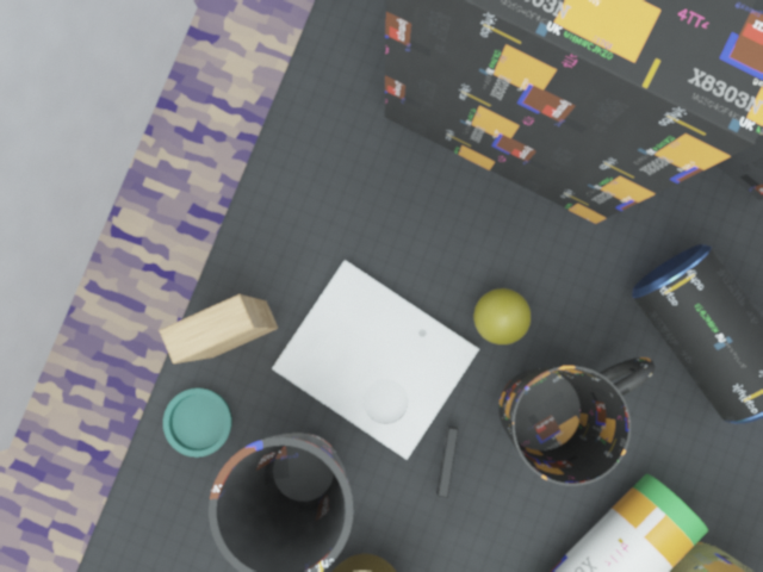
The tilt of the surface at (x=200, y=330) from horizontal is 0°.
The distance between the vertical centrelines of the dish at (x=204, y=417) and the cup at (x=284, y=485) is 4 in.
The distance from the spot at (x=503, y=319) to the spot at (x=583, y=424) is 4 in.
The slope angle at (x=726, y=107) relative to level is 0°.
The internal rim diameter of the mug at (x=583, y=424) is 3 in.
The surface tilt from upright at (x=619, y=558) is 65°.
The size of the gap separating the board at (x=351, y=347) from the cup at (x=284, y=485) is 1 in.
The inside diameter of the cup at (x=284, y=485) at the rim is 3 in.
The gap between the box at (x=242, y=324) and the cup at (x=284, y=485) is 3 in.
